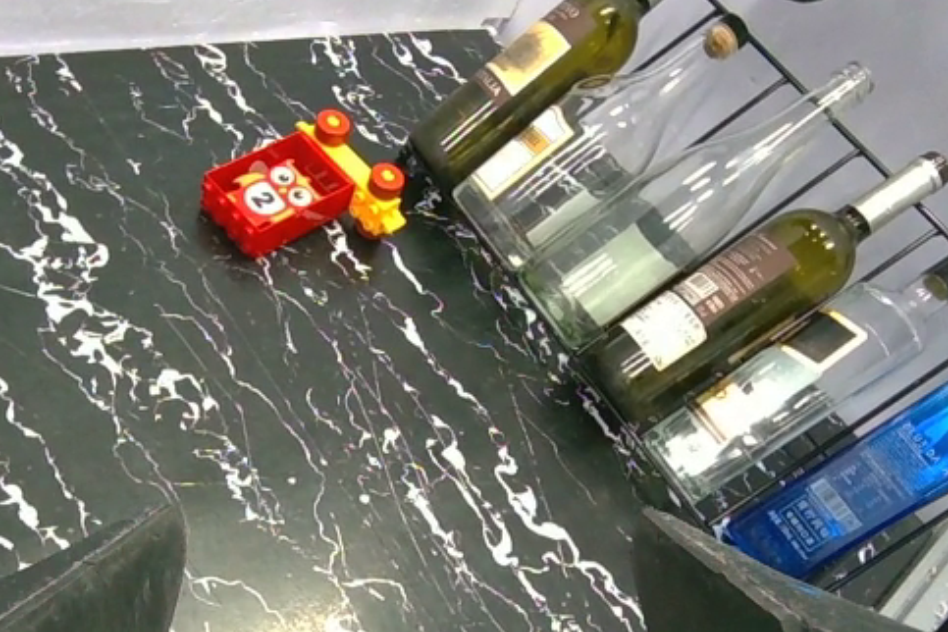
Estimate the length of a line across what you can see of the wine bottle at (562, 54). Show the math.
Physical size ≈ 6.0 cm
Edge pixels: (539, 22), (582, 80)
Apparent size = √((582 − 539)² + (80 − 22)²) = 72 px
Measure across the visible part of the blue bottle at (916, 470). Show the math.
Physical size ≈ 6.0 cm
Edge pixels: (886, 422), (935, 500)
Apparent size = √((935 − 886)² + (500 − 422)²) = 92 px
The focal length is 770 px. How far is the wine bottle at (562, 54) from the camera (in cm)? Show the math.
Distance = focal length × physical size / apparent size = 770 × 6.0 / 72 = 64.2 cm
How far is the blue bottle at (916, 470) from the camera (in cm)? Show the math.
Distance = focal length × physical size / apparent size = 770 × 6.0 / 92 = 50.2 cm
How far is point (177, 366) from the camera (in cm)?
50.0
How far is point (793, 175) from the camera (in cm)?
61.6
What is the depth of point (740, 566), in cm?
11.0
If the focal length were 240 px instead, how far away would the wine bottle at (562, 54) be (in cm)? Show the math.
Distance = focal length × physical size / apparent size = 240 × 6.0 / 72 = 20.0 cm
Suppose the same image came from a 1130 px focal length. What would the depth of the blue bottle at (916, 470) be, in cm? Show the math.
Distance = focal length × physical size / apparent size = 1130 × 6.0 / 92 = 73.7 cm
